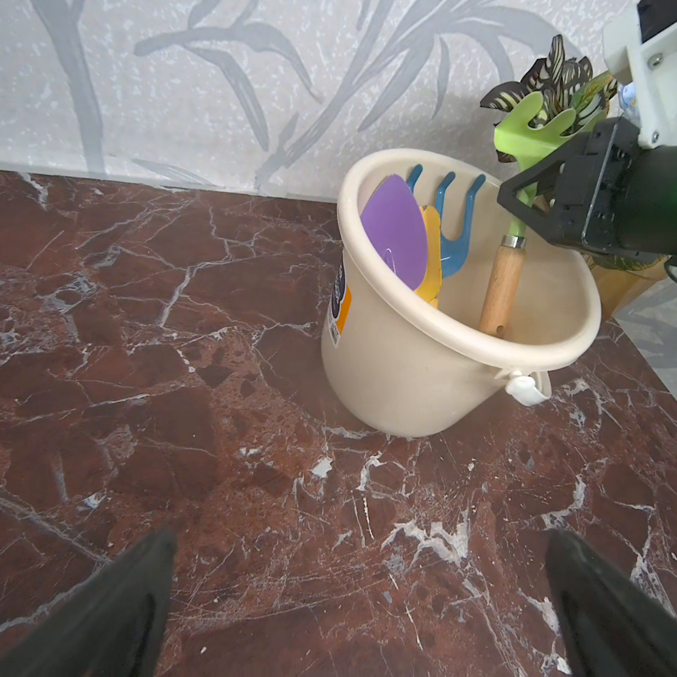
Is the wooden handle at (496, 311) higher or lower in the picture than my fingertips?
higher

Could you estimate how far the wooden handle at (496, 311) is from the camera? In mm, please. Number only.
332

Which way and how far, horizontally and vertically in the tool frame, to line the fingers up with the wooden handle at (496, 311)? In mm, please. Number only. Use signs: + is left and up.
[-122, -44]

